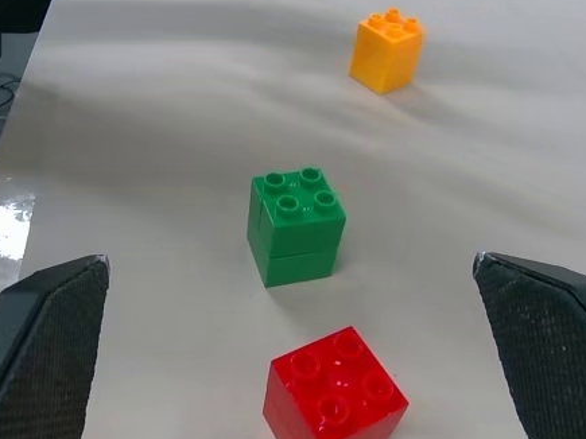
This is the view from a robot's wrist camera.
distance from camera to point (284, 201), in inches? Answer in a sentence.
The estimated depth of point (284, 201) from the camera is 8.6 inches.
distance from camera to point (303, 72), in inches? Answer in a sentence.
The estimated depth of point (303, 72) from the camera is 14.4 inches.
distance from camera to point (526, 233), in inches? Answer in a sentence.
The estimated depth of point (526, 233) from the camera is 10.9 inches.
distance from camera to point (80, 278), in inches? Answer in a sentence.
The estimated depth of point (80, 278) from the camera is 3.3 inches.
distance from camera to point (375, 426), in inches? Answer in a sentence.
The estimated depth of point (375, 426) from the camera is 6.4 inches.
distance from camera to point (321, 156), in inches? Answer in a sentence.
The estimated depth of point (321, 156) from the camera is 12.0 inches.
